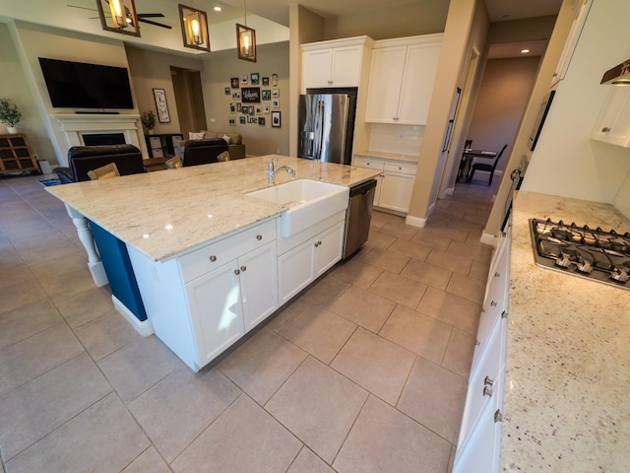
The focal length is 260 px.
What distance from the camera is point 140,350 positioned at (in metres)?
1.75

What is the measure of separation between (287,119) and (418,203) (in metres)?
4.82

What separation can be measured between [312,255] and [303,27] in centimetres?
370

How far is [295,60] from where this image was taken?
4.08m

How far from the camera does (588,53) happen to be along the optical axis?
177 centimetres

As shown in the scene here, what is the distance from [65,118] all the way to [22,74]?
1147 mm

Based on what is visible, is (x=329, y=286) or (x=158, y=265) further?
(x=329, y=286)

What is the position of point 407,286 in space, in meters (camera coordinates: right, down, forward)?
(0.86, 0.47, 2.48)

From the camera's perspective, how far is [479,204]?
16.1 ft

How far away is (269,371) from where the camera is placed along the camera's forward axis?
1.64m

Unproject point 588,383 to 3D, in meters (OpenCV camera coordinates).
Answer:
(0.68, 0.36, 0.65)

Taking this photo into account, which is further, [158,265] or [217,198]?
[217,198]

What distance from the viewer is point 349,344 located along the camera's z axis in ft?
6.05

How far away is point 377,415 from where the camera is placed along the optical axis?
4.65 ft

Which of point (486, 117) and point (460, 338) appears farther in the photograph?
point (486, 117)

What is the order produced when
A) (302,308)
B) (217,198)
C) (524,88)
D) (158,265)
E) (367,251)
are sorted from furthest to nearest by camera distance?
(524,88) > (367,251) > (302,308) > (217,198) > (158,265)

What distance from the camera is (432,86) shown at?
341 centimetres

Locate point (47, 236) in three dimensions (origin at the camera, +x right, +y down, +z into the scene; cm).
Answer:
(-323, -1, 319)

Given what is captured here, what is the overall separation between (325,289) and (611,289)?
176 cm

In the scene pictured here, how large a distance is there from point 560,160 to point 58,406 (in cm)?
361

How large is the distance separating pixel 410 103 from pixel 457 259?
2.22 metres

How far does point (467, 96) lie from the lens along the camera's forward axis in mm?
4289

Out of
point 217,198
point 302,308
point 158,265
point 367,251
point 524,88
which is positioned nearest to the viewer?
point 158,265
